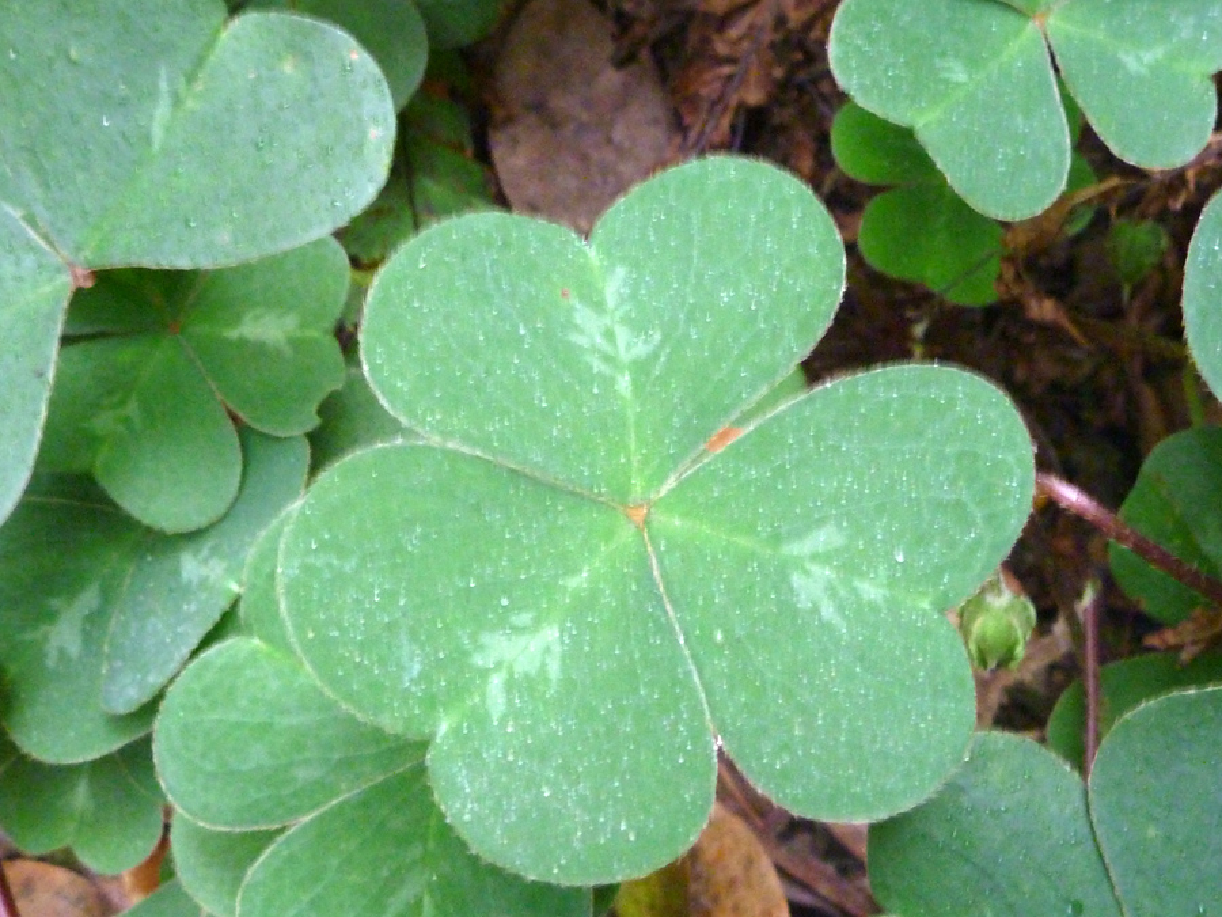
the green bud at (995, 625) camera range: 13.2cm
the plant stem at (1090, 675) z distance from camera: 14.5cm
